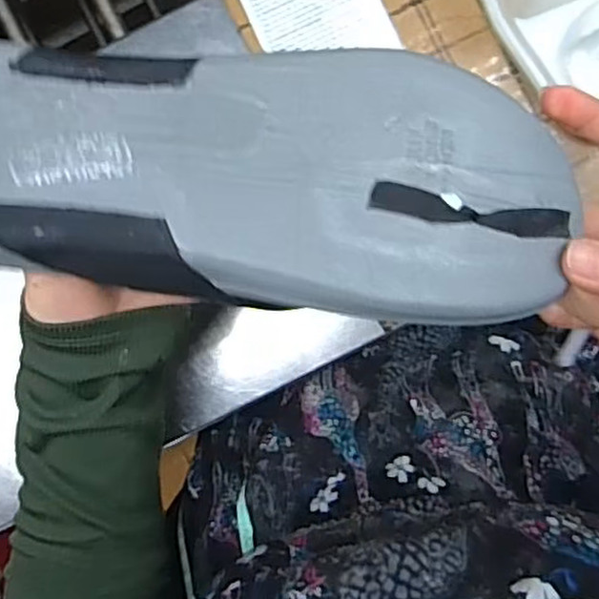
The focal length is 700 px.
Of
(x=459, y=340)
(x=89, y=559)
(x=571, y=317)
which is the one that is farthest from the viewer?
(x=459, y=340)

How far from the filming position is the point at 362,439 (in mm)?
437

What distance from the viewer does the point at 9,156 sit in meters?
0.240

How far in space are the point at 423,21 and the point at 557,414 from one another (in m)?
0.255

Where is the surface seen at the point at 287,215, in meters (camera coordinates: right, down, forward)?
(-0.004, -0.030, 0.246)

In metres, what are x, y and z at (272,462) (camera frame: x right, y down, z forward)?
(-0.017, 0.104, 0.457)

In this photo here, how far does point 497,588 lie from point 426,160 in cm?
15.5

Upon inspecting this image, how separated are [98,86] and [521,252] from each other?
0.164 meters

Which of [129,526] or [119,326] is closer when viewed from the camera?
[119,326]

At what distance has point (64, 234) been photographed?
0.238 metres

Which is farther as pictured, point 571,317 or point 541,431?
point 541,431

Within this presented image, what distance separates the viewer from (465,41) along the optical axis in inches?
15.89

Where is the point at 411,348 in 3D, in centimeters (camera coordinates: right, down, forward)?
(7.6, 3.3, 47.0)

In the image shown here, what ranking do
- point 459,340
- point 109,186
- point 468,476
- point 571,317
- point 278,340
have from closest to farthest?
point 109,186 < point 571,317 < point 468,476 < point 459,340 < point 278,340

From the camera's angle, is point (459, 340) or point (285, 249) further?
point (459, 340)

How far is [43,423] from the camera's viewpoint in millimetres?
323

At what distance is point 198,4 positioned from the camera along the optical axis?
16.70 inches

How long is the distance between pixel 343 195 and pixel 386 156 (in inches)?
0.87

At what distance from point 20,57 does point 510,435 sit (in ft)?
1.069

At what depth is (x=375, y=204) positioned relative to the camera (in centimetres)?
24.9

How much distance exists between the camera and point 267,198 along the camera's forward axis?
9.68 inches

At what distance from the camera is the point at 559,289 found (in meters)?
0.258

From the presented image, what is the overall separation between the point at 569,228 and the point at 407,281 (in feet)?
0.234
